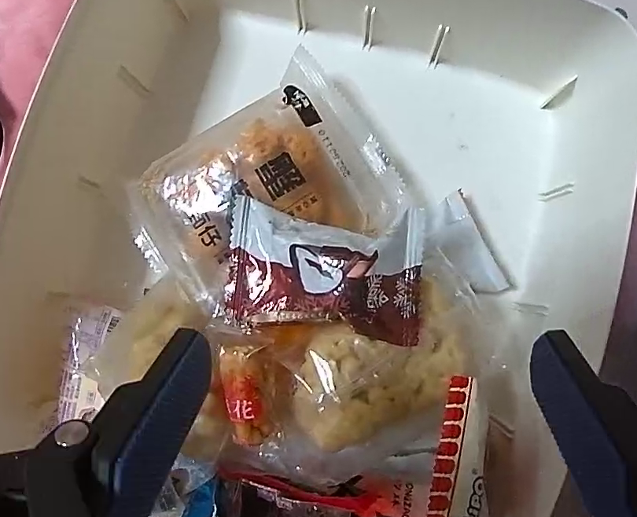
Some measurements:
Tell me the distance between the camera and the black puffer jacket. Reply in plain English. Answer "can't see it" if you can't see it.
can't see it
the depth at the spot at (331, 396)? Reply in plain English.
Estimated at 19.7 cm.
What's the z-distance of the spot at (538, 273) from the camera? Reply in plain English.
22.8 cm or so.
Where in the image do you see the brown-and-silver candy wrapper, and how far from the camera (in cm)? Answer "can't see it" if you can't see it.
(329, 275), 18.0 cm
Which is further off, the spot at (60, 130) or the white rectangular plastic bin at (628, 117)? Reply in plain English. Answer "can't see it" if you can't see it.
The spot at (60, 130) is more distant.
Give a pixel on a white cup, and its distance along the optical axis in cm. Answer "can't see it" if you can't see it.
can't see it
